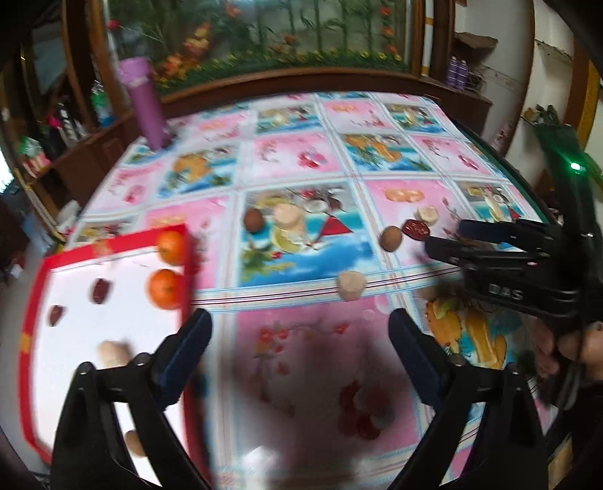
Prompt: Guess how far point (185, 118) is from the lens. Round it.
Response: Roughly 49 cm.

Prompt: What's the z-distance of point (326, 444) from the camera? Round it.
Response: About 11 cm.

Prompt: how far away is point (185, 118) from point (254, 311)
Round it.
Response: Around 57 cm.

Prompt: What's the depth to point (293, 200)? Round it.
Response: Roughly 25 cm from the viewpoint.

